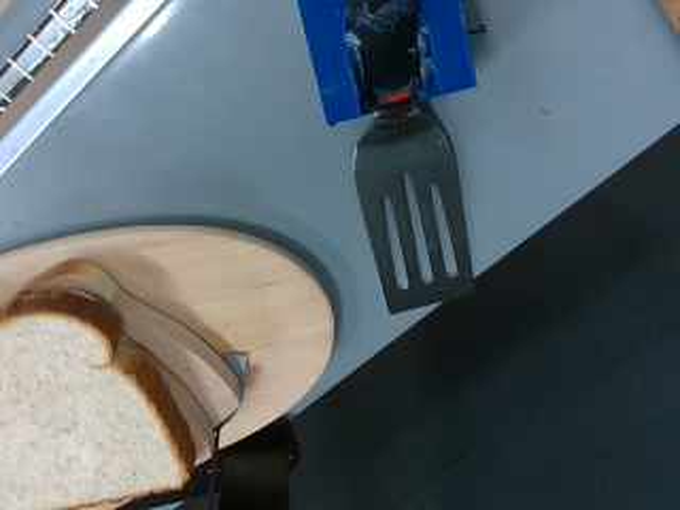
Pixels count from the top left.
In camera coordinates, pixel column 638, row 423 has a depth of 14.9 inches.
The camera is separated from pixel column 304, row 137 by 10.3 inches.
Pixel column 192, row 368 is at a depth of 10.6 inches.
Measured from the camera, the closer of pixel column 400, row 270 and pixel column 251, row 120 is pixel column 251, row 120.
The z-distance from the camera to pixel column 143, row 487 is 10.3 inches.
